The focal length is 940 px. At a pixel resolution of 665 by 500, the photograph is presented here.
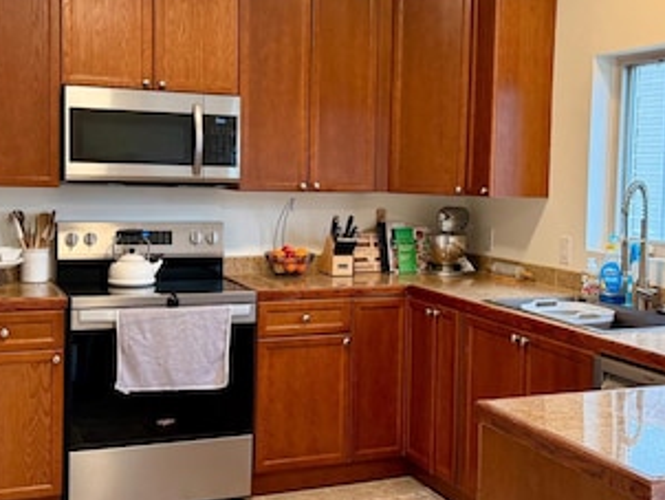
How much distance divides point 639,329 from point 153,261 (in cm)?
217

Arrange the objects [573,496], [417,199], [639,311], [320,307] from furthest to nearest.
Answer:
[417,199] → [320,307] → [639,311] → [573,496]

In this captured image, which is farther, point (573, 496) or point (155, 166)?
point (155, 166)

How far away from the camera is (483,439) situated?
78.5 inches

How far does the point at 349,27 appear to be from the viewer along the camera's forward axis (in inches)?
171

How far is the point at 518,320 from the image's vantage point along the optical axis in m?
3.42

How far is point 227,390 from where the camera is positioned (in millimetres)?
3959

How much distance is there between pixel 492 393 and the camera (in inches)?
142

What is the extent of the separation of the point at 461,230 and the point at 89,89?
77.1 inches

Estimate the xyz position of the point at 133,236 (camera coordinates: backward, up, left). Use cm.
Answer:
(-421, 6, 87)

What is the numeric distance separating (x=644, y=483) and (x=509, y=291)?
2566mm

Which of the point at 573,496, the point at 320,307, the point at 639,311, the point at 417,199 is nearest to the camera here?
the point at 573,496

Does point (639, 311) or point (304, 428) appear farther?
point (304, 428)

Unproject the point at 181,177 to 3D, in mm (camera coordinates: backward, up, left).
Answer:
(-4067, 312, 639)

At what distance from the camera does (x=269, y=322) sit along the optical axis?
3.97m

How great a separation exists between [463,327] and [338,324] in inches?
22.9

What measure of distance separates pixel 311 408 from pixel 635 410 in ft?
7.59

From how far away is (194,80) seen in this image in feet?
13.4

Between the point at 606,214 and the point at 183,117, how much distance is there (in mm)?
1843

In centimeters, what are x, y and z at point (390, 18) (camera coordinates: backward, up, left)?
(-441, 109, -28)

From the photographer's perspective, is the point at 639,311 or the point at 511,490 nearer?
the point at 511,490

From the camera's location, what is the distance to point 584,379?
3.02 m

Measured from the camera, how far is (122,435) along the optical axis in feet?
12.5
